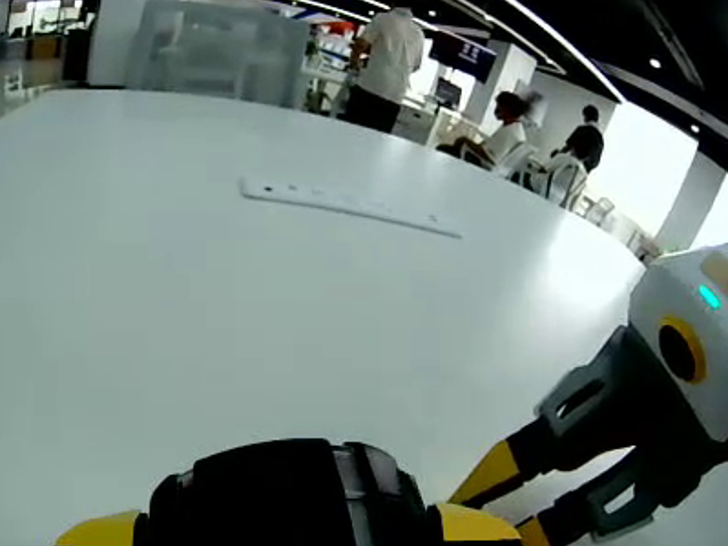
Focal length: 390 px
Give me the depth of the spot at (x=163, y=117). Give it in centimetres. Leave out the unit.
50.6
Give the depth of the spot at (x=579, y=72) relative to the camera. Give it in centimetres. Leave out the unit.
480.1
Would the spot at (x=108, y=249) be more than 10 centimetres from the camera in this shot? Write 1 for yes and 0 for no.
1
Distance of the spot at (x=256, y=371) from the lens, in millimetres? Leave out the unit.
198
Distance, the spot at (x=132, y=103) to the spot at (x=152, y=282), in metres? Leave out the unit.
0.525
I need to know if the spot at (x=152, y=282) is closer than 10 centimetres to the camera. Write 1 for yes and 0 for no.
0
